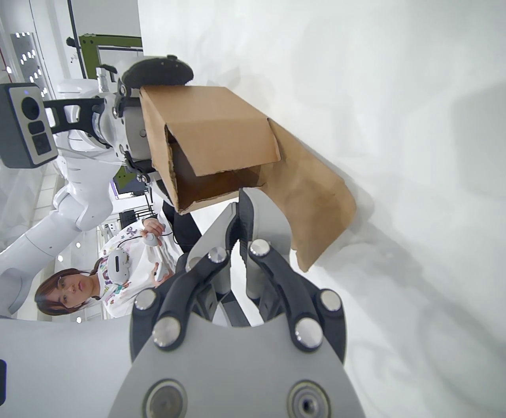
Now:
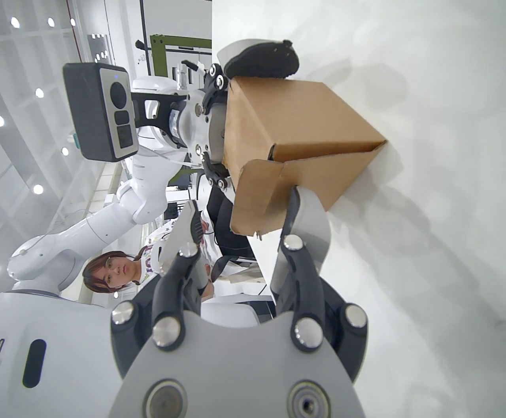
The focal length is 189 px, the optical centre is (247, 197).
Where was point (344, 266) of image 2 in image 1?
hidden
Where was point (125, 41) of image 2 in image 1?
[55, 39]
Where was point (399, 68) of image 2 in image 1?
[265, 75]
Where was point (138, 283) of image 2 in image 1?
[98, 298]
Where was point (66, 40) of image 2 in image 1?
out of view
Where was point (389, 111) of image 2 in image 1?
[265, 109]
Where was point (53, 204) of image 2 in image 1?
out of view
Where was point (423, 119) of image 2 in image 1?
[282, 113]
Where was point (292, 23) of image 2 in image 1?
[200, 34]
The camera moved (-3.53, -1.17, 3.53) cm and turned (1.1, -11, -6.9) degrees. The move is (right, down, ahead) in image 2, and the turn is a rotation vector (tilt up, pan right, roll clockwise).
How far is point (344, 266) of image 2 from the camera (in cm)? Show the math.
Match in image 1: hidden, so can't triangulate
Depth by eye ~ 16.1 cm
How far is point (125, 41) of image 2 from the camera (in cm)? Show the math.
Match in image 1: (55, 39)
Lens distortion: too large to triangulate
Depth by eye ~ 424.1 cm
